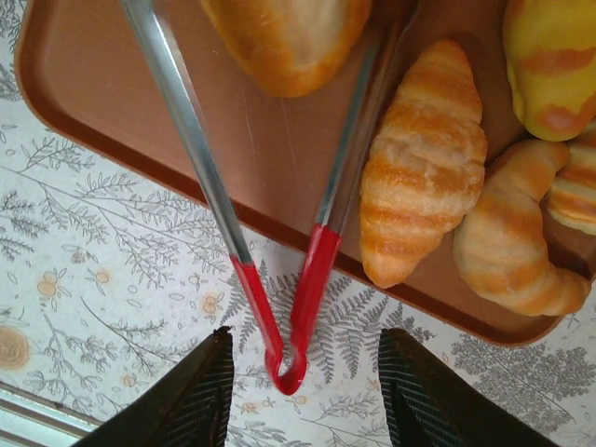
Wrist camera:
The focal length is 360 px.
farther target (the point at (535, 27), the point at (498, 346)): The point at (498, 346).
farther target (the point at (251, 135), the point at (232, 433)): The point at (232, 433).
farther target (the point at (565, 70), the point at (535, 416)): The point at (535, 416).
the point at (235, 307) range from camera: 261 mm.
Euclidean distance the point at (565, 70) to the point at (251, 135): 169 mm.
